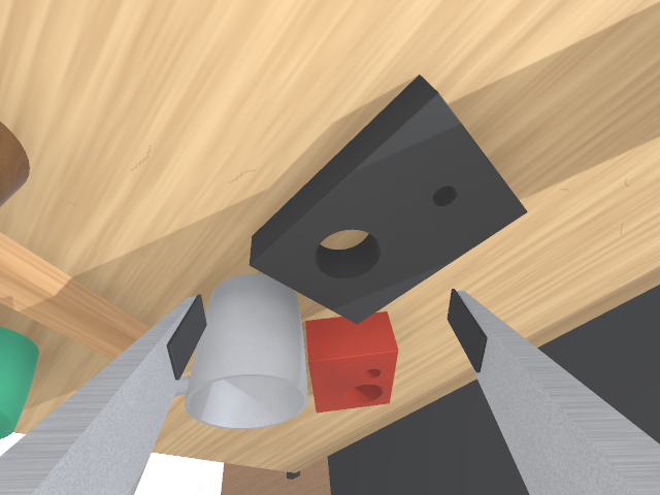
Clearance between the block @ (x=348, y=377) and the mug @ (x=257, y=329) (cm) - 1 centimeter
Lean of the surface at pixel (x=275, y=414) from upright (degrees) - 0°
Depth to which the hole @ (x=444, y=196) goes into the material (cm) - 1 centimeter
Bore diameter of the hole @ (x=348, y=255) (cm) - 4 centimeters
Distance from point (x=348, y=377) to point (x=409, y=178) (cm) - 18 centimeters
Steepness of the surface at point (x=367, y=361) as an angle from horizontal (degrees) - 0°
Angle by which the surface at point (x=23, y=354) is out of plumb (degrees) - 13°
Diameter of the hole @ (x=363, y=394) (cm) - 3 centimeters
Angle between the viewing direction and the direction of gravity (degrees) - 42°
